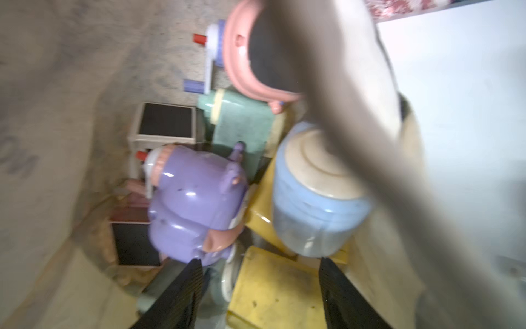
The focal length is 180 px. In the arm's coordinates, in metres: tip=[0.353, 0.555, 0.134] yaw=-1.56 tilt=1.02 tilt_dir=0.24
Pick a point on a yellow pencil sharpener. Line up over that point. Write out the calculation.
Yellow pencil sharpener: at (273, 293)
Spot straight below the gripper: (292, 271)
Offset right in the picture ≈ -0.016 m
Offset up in the picture ≈ -0.015 m
Picture right, in the arm's axes = (cos(yaw), sin(yaw)) = (cos(-1.56), sin(-1.56)) = (0.011, -1.000)
Picture up, in the arm's axes = (-sin(yaw), cos(yaw)) = (1.000, 0.011)
Move = offset right · picture right + offset up · picture up = -0.016 · (0.011, -1.000) + (-0.015) · (1.000, 0.011) = (-0.015, 0.016) m
Target = tip + move = (0.353, 0.555) + (-0.015, 0.016) = (0.338, 0.571) m
Distance to move = √((-0.015)² + 0.016²) = 0.022 m
Already lined up (within 0.02 m)? 0.022 ≥ 0.02, so no
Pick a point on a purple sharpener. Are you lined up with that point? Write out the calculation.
Purple sharpener: at (196, 199)
Spot straight below the gripper: (292, 271)
Offset right in the picture ≈ -0.049 m
Offset up in the picture ≈ 0.040 m
Picture right, in the arm's axes = (cos(yaw), sin(yaw)) = (cos(-1.56), sin(-1.56)) = (0.011, -1.000)
Picture up, in the arm's axes = (-sin(yaw), cos(yaw)) = (1.000, 0.011)
Move = offset right · picture right + offset up · picture up = -0.049 · (0.011, -1.000) + 0.040 · (1.000, 0.011) = (0.039, 0.049) m
Target = tip + move = (0.353, 0.555) + (0.039, 0.049) = (0.392, 0.604) m
Distance to move = √(0.039² + 0.049²) = 0.063 m
Lined up (within 0.02 m)? 0.063 ≥ 0.02, so no
